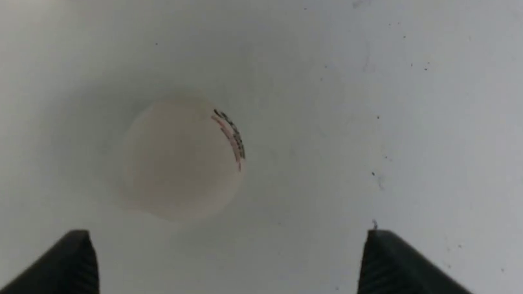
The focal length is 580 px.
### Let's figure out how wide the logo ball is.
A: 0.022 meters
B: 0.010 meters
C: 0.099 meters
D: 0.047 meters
D

